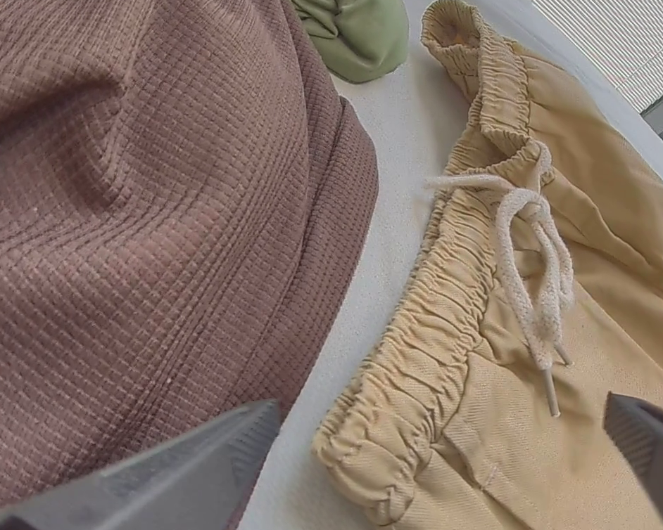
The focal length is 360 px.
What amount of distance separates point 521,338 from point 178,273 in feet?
0.375

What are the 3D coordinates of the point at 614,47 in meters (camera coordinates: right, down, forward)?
(0.935, -0.751, 0.860)

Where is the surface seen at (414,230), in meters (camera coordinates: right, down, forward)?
(0.034, -0.014, 0.150)

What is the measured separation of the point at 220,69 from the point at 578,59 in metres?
0.866

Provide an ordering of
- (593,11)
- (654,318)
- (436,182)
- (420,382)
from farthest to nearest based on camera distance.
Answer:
(593,11) → (654,318) → (436,182) → (420,382)

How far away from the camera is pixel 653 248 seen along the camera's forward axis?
0.553 feet

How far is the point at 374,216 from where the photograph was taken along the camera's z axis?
144 millimetres

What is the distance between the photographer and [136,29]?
70mm

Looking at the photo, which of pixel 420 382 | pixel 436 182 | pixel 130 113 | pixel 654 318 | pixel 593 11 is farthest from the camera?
pixel 593 11

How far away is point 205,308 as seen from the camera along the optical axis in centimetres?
8.5

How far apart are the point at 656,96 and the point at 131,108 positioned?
1627 mm

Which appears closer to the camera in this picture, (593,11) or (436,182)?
(436,182)

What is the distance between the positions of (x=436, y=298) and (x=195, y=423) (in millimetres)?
80

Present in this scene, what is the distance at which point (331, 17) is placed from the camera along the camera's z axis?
16.5 centimetres

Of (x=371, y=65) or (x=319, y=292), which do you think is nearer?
(x=319, y=292)

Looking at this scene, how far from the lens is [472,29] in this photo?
0.189 m

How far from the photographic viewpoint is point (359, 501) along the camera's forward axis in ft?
0.284

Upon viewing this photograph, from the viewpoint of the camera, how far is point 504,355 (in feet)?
0.392

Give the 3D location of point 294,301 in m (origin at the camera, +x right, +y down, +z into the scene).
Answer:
(-0.010, 0.010, 0.105)

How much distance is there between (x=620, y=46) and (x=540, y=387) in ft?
4.579

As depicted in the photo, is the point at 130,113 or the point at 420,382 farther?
the point at 420,382

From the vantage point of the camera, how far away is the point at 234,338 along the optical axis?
0.090 m

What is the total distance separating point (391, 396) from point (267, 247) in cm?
5.1
